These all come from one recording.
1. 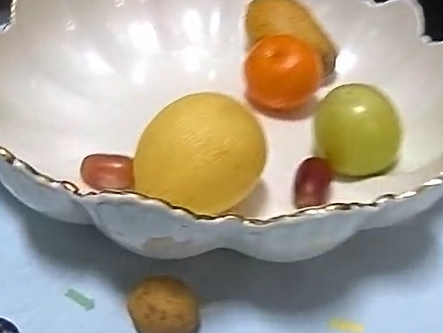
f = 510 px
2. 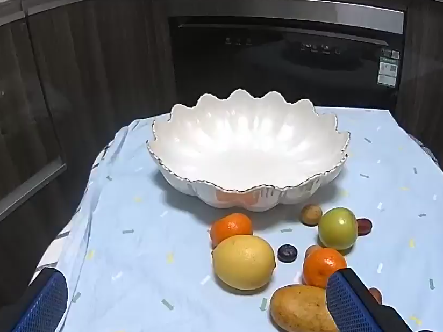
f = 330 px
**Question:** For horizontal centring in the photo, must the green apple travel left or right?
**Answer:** Left.

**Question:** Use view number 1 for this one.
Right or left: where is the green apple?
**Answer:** Right.

